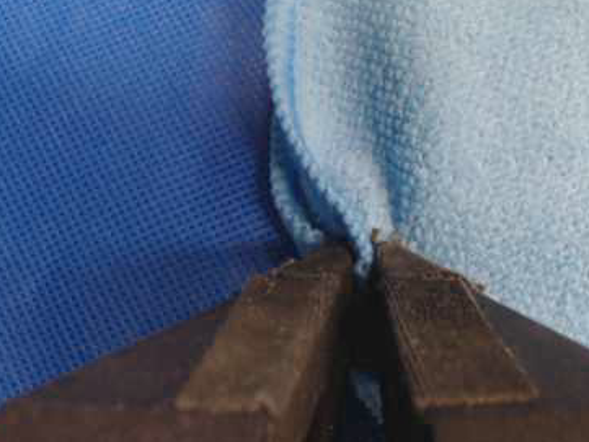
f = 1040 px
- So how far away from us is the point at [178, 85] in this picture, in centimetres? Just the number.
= 16.6
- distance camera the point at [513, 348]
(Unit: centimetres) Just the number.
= 10.7
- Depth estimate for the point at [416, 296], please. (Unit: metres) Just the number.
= 0.124
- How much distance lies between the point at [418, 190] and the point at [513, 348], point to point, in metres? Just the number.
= 0.051
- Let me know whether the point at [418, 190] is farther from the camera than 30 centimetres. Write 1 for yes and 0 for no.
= 0
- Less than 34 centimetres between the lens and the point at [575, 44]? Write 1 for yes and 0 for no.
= 1
